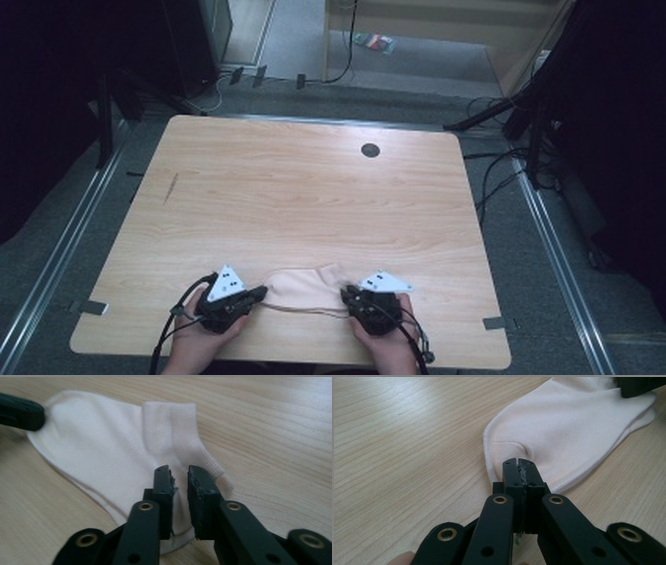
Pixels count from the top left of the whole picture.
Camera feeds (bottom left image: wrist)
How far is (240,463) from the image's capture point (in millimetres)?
122

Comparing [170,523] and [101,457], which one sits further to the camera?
[101,457]

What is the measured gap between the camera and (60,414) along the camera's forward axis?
166 mm

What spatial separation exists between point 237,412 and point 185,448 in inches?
3.00

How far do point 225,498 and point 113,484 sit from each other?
73 millimetres

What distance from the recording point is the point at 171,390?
17.4cm

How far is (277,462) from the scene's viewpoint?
0.387 ft

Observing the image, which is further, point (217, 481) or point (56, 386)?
point (56, 386)

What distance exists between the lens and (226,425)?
141 mm

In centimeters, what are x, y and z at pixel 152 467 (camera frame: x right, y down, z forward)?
(-0.8, -0.2, 10.8)

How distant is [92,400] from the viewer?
16.6 centimetres

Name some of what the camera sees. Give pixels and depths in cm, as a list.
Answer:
- sock [101,448]: 13.3 cm

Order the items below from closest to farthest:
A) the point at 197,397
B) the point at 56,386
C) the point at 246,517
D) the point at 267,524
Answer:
the point at 246,517
the point at 267,524
the point at 197,397
the point at 56,386

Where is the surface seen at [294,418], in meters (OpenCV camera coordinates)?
(0.102, -0.042, 0.134)

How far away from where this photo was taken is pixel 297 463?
0.115 meters

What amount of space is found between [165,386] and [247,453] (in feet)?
0.364

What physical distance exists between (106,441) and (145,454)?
41mm

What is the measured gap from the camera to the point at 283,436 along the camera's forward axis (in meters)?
0.127
